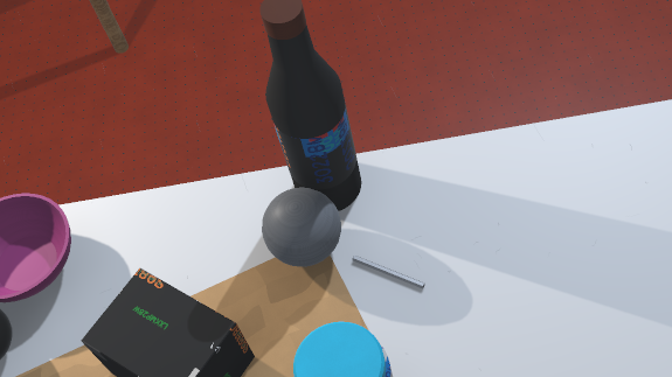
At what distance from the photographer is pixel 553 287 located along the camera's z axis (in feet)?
2.453

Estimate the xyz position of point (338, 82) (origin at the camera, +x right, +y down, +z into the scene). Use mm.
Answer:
(2, -82, 710)

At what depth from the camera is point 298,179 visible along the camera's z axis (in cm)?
78.1

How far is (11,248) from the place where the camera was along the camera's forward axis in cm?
83.8

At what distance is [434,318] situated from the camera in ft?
2.455

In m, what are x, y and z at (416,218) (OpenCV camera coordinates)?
(0.071, 0.027, 0.801)

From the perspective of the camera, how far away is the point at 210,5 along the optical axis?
1.862 meters

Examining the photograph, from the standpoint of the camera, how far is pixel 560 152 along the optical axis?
2.680 ft

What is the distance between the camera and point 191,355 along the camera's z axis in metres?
0.685

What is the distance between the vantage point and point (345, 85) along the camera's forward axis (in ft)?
5.585

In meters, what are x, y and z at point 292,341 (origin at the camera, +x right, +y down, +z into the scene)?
(-0.035, 0.126, 0.755)

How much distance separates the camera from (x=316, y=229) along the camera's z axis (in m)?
0.742
